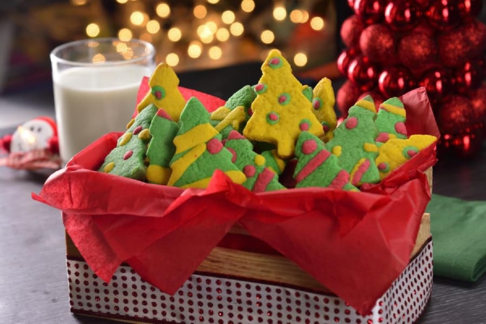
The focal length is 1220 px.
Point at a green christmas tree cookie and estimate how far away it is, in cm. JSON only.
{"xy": [200, 151], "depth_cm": 82.3}
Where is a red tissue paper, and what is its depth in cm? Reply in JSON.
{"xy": [275, 219], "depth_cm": 79.5}
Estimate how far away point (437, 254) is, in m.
0.92
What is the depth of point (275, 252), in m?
0.81
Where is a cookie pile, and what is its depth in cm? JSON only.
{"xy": [263, 136], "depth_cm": 84.8}
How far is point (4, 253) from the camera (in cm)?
100.4
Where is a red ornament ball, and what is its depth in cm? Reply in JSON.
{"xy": [378, 43], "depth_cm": 109.3}
